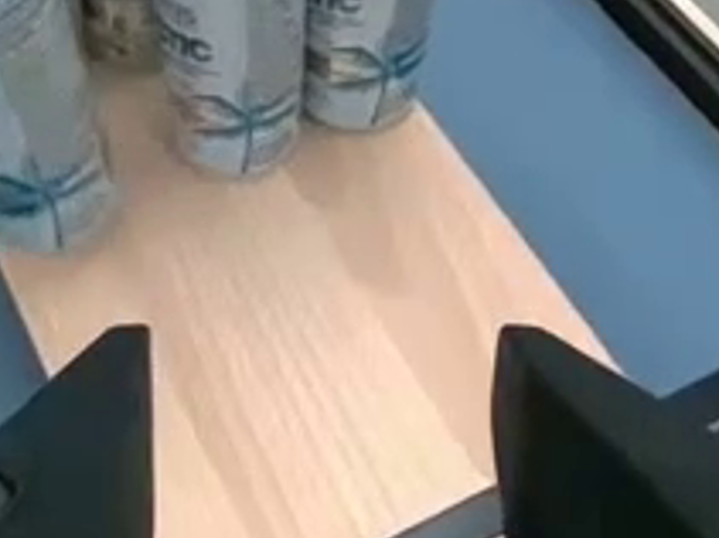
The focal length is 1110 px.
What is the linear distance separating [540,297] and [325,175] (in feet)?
0.337

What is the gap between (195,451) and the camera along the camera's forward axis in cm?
40.8

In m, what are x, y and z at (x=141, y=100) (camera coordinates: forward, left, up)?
(0.489, 0.099, 0.076)

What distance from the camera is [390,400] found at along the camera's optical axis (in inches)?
16.67

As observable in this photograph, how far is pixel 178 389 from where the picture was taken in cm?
42.1

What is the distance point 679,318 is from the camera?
0.500 meters

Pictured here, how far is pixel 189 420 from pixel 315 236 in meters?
0.094

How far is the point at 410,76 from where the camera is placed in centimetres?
47.0

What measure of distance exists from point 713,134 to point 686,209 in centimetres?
4.9

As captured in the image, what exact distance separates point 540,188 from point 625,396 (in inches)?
17.57

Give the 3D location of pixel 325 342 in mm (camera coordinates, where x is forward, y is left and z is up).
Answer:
(435, 15, -28)

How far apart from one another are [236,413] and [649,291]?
0.653 feet

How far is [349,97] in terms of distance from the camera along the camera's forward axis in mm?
464

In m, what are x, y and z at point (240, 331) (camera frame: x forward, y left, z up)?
(0.434, 0.048, -0.024)

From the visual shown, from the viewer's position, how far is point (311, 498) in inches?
15.81

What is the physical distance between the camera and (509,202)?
0.526 metres

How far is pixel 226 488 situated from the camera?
401mm

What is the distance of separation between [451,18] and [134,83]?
18.2 cm
